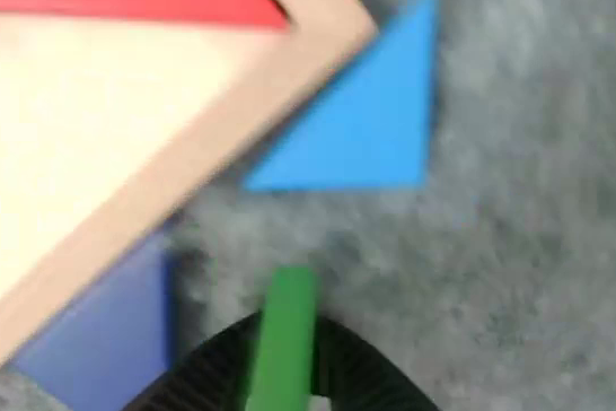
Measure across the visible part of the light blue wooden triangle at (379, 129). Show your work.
True span ≈ 2.3 cm
Opposite edges: (332, 83), (423, 173)
Span in the image = √((423 − 332)² + (173 − 83)²) = 128 px
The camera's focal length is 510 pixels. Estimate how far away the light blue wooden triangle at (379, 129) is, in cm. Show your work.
Distance from the camera = focal length × true span / span in the image = 510 × 2.3 / 128 = 9.2 cm
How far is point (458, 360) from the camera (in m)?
0.120
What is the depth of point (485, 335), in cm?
11.7
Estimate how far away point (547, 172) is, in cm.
10.0
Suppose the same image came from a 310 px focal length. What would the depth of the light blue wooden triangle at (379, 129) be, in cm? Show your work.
Distance from the camera = focal length × true span / span in the image = 310 × 2.3 / 128 = 5.6 cm
